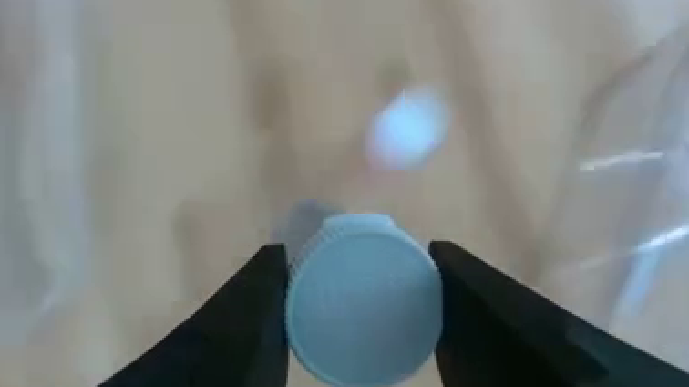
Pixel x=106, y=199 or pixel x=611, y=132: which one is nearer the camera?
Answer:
pixel x=106, y=199
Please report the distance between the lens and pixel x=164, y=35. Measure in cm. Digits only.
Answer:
28.5
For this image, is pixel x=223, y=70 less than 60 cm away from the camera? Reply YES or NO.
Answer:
YES.
